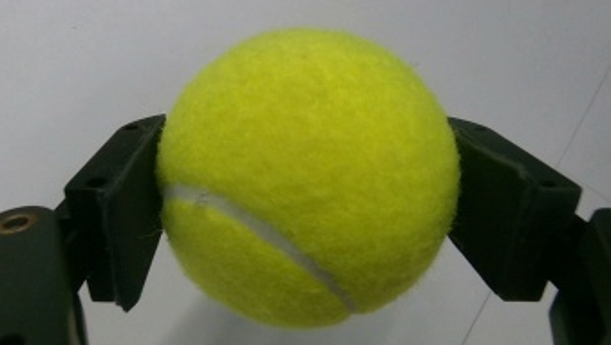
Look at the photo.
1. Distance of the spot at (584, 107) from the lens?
24.1 centimeters or so.
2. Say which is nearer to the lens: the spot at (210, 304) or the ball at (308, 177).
The ball at (308, 177) sits closer.
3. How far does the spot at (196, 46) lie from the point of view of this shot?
21.9 centimeters, roughly.
